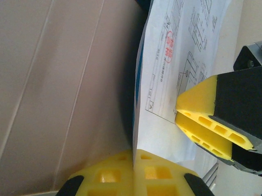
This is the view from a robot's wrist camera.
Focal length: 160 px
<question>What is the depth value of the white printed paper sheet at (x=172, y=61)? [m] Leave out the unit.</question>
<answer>0.137</answer>
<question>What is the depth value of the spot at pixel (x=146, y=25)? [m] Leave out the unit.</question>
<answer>0.099</answer>
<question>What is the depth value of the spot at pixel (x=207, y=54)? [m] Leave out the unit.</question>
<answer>0.238</answer>
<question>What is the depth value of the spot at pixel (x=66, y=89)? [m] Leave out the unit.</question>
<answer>0.070</answer>
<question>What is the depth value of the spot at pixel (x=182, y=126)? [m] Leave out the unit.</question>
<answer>0.168</answer>
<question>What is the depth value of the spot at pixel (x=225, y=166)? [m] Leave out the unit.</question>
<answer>0.562</answer>
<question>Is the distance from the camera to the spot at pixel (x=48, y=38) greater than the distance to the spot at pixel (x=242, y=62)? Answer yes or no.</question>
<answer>no</answer>
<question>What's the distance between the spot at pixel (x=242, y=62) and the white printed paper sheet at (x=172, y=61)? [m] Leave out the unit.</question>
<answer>0.099</answer>
